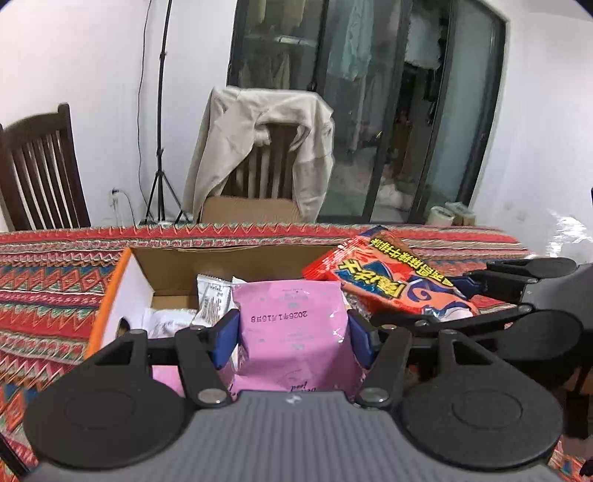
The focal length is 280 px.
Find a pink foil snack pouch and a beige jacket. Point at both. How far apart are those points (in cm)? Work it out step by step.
Pink foil snack pouch: at (295, 337), depth ≈ 12.3 cm
Beige jacket: at (237, 114), depth ≈ 91.8 cm
Gap across the image ≈ 56.7 cm
Depth gap = 91.8 - 12.3 = 79.5 cm
Straight-line distance = sqrt(gap across the image^2 + depth gap^2) = sqrt(56.7^2 + 79.5^2) = 97.6 cm
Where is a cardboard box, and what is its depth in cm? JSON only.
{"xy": [149, 277], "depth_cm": 28.0}
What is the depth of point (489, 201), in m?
2.125
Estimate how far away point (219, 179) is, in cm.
98.5
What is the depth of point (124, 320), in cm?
20.7
